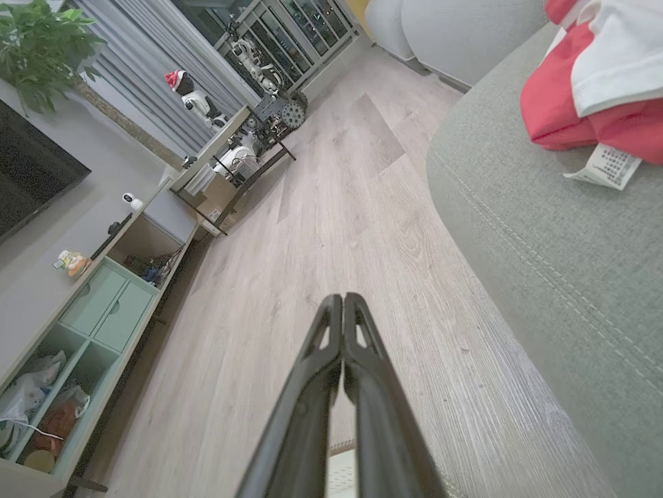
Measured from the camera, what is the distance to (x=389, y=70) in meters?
2.237

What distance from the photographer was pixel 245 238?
2.049 meters

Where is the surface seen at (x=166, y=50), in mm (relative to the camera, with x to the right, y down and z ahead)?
(-1553, -1877, 3271)

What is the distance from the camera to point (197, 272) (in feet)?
7.539

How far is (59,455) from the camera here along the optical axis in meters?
1.326

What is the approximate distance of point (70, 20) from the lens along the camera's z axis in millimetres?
2464

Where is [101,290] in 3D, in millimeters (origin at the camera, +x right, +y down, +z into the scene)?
(-1090, 197, 1664)

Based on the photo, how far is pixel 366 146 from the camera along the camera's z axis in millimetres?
1646

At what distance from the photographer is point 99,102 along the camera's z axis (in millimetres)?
2587

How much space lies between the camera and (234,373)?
115.2 cm

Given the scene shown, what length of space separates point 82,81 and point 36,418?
2.371 meters

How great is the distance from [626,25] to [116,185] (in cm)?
296.5

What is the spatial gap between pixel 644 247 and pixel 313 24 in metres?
3.922

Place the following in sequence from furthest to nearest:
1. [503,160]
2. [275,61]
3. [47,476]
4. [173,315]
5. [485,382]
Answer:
[275,61] > [173,315] > [47,476] > [485,382] > [503,160]

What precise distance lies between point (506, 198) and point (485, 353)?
0.392 meters

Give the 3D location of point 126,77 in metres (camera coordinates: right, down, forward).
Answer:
(-1.930, -1.609, 3.262)

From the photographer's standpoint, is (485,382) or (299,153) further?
(299,153)

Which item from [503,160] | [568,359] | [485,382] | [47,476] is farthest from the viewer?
[47,476]

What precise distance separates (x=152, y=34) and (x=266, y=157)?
61.45 inches

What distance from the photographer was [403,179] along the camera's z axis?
118.6 cm

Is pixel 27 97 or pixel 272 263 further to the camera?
pixel 27 97

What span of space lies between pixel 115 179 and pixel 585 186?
9.810 feet

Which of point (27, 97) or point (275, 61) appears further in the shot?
point (275, 61)
